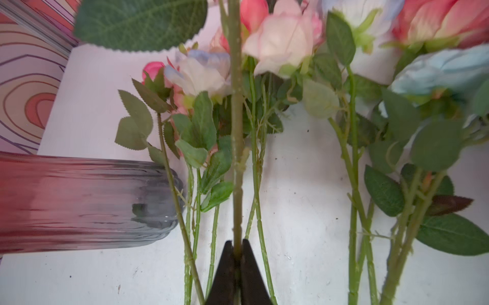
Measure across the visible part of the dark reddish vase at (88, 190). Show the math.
True size ≈ 7.6 cm
Edge pixels: (88, 159), (88, 248)
Apparent size = 248 − 159 = 89 px
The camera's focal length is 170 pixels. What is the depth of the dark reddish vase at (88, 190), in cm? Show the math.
Distance = focal length × true size / apparent size = 170 × 7.6 / 89 = 14.5 cm
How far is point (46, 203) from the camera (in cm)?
11.9
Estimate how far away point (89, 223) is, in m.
0.143
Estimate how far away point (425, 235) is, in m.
0.144
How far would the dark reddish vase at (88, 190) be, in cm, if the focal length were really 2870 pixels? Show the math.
Distance = focal length × true size / apparent size = 2870 × 7.6 / 89 = 245.1 cm
